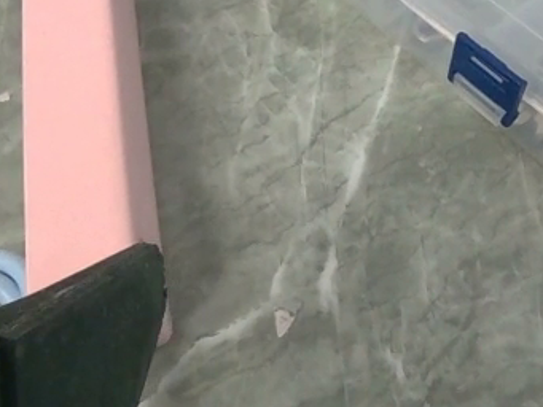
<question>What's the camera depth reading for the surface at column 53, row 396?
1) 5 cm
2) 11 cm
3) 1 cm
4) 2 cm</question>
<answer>2</answer>
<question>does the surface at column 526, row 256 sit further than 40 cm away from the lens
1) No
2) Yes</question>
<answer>1</answer>
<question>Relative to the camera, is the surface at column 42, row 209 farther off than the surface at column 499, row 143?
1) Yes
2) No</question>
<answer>2</answer>
